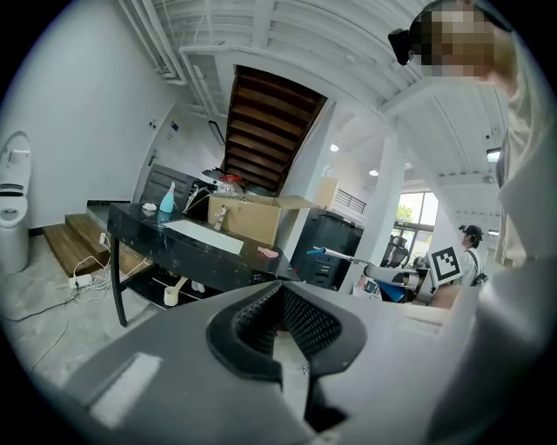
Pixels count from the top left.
Comparing how far pixel 317,274 and pixel 399,211 are from the camera, the nearer is pixel 317,274.
The depth gap between pixel 261,120 and the farther pixel 255,161 is 65 cm.
Seen from the camera, pixel 379,245 lies at a depth of 118 cm.
Seen from the camera, pixel 203,195 lies at a depth of 115 cm.
A straight line from pixel 203,195 to pixel 399,211 would be 684 cm long.
Seen from the camera, pixel 251,167 lies at a depth of 251 cm.
The distance of pixel 261,120 from pixel 317,274 is about 220 cm.
The distance separating pixel 255,161 and pixel 379,245 is roughly 234 cm.
